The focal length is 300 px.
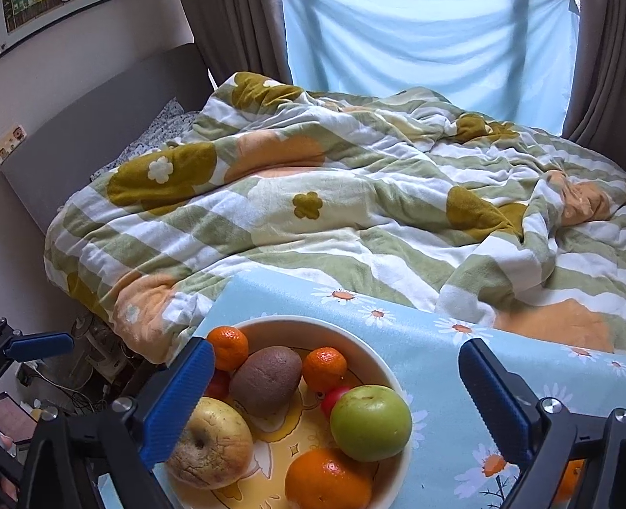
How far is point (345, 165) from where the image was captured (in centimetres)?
74.9

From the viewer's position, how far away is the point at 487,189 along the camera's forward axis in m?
0.632

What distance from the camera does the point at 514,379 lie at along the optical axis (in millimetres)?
73

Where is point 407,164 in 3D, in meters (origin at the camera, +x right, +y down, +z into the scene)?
(0.229, -0.224, 0.685)

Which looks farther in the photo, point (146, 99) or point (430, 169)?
point (146, 99)

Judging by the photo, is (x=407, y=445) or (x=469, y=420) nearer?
(x=407, y=445)

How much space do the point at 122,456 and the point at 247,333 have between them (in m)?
0.206

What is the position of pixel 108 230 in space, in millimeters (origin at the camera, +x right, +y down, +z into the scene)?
(-558, -66, 672)

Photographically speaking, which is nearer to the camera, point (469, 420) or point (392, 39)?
point (469, 420)

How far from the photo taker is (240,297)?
1.050 feet

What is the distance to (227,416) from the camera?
18.0cm

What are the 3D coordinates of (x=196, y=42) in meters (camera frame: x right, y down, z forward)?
(-0.599, -1.044, 1.120)

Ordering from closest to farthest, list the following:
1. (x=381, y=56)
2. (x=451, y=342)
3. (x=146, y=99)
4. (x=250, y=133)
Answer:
1. (x=451, y=342)
2. (x=250, y=133)
3. (x=146, y=99)
4. (x=381, y=56)

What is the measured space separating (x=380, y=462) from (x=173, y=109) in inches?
55.04

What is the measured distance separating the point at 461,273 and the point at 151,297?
617 millimetres

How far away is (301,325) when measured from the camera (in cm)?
24.7

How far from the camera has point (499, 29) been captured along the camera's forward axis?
0.769m

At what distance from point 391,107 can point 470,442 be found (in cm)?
101.9

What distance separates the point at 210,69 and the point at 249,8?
15.77 inches

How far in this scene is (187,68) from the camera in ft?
3.749

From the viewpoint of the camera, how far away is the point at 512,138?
725 mm

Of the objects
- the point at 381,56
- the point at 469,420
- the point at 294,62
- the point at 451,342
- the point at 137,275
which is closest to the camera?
the point at 469,420

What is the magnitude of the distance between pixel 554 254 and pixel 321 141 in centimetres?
60.8
